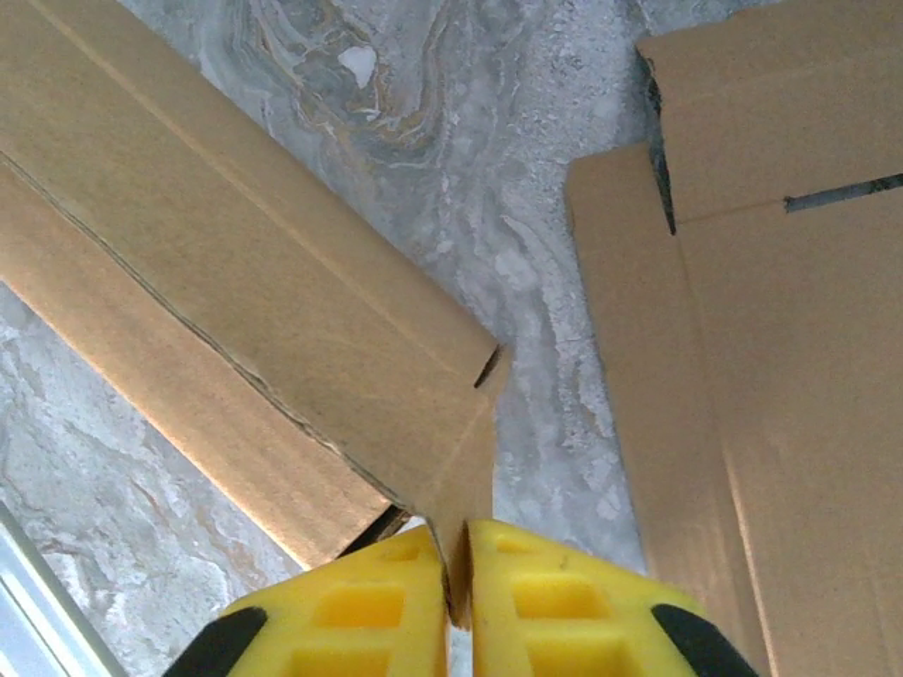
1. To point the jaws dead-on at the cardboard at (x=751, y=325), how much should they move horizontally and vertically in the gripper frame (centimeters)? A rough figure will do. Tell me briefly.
It's 14 cm right and 3 cm down.
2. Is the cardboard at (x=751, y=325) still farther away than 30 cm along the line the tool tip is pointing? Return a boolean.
False
